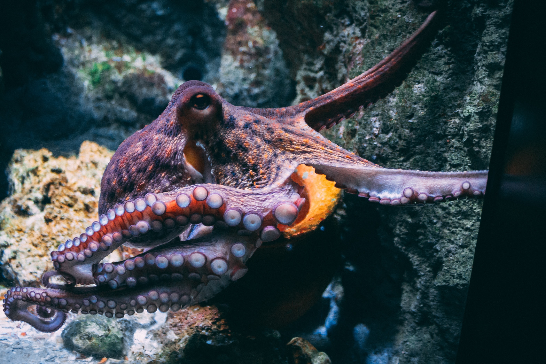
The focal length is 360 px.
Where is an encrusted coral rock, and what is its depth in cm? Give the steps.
Pixel: (98, 336)
Edge pixels: (61, 334), (131, 338)
Size in the image = √((131 − 61)² + (338 − 334)²) = 70 px
Actual size ≈ 9.0 cm
Distance = focal length × actual size / size in the image = 360 × 9.0 / 70 = 46.3 cm
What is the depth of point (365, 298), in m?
0.54
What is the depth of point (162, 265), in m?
0.32
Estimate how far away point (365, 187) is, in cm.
35.2
